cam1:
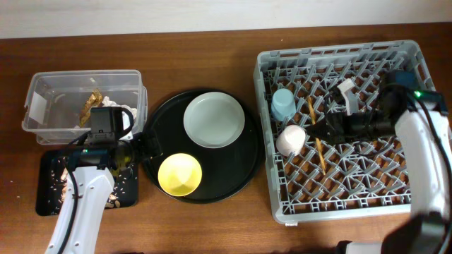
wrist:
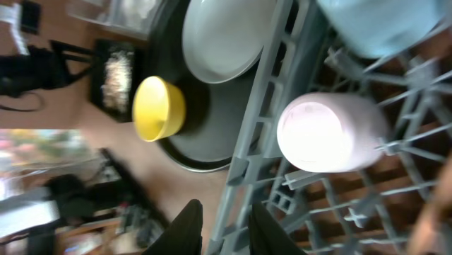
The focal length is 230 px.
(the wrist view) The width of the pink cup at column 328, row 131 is 61mm.
